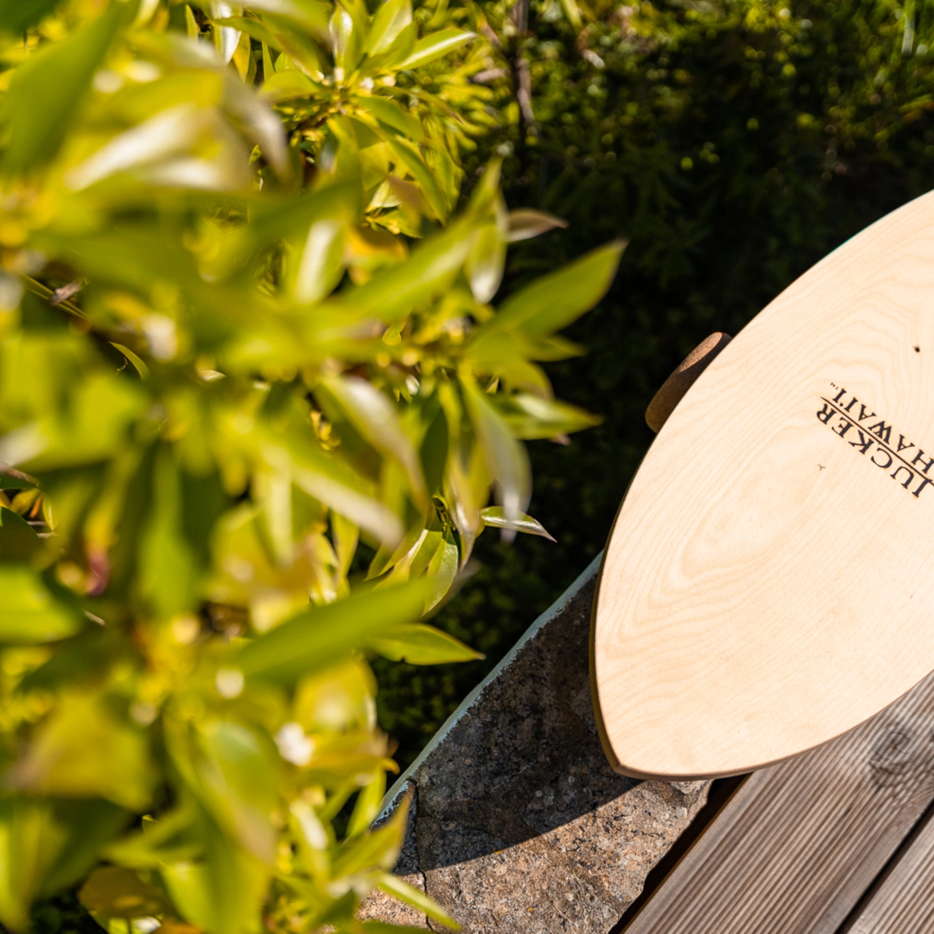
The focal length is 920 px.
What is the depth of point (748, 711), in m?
0.841
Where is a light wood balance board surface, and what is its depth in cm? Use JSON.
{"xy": [855, 478], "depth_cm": 89.1}
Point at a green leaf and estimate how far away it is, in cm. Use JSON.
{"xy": [329, 632], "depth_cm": 42.8}
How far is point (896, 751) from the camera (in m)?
1.007
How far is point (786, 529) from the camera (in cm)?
87.7
